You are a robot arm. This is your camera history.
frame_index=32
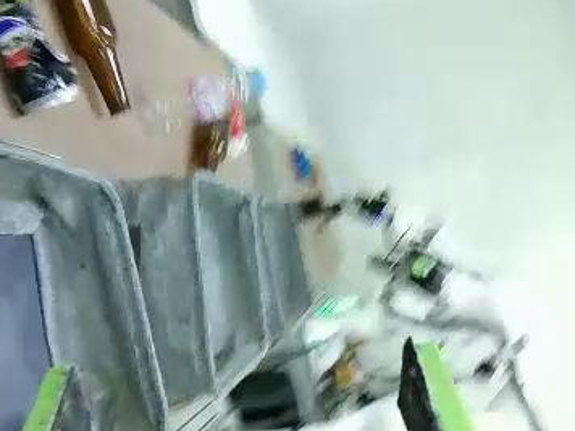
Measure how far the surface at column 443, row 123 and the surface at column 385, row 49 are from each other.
0.62 meters
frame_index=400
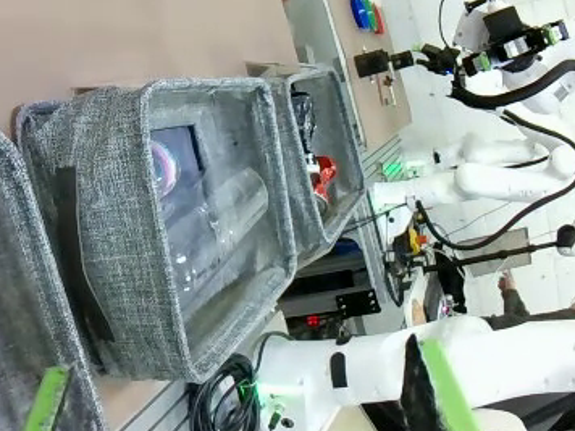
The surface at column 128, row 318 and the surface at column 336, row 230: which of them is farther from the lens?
The surface at column 336, row 230
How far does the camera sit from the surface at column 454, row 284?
2.86 meters
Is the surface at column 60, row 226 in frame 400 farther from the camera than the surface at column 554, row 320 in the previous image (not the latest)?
No
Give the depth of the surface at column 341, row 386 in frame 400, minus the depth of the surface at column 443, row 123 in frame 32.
-2.80 meters
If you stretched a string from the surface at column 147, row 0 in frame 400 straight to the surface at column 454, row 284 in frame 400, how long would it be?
2.53 meters
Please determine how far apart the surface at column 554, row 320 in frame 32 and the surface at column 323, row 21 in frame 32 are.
2.51 meters
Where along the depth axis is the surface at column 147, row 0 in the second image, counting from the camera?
0.61 meters
